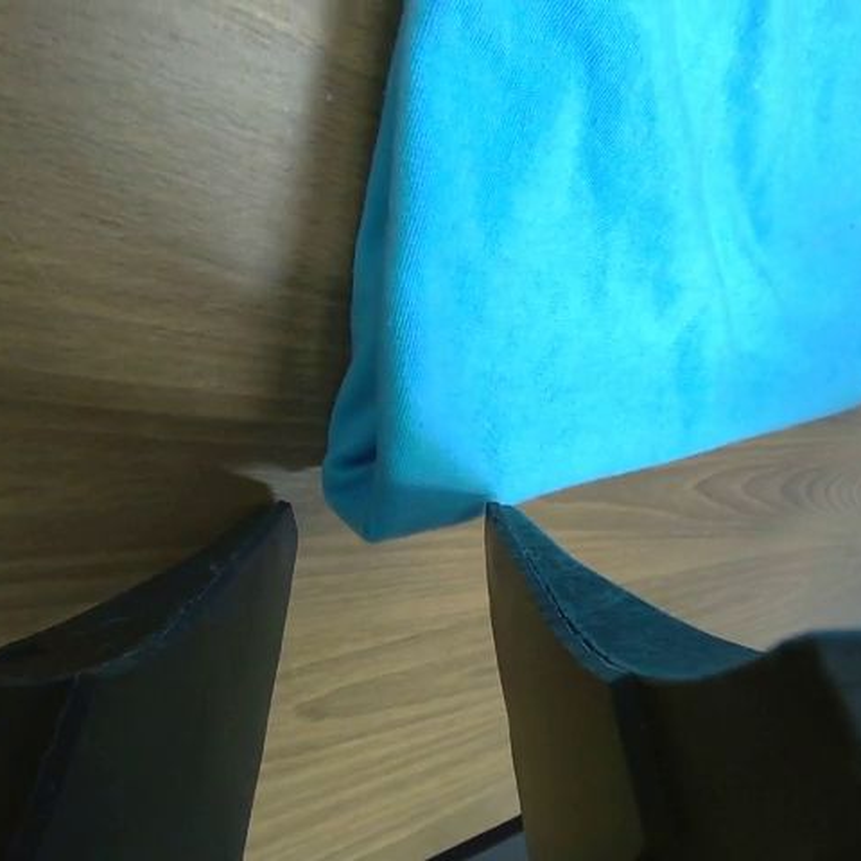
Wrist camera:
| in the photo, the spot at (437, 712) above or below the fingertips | Below. |
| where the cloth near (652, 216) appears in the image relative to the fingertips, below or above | Above. |
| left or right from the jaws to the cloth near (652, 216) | Right. |
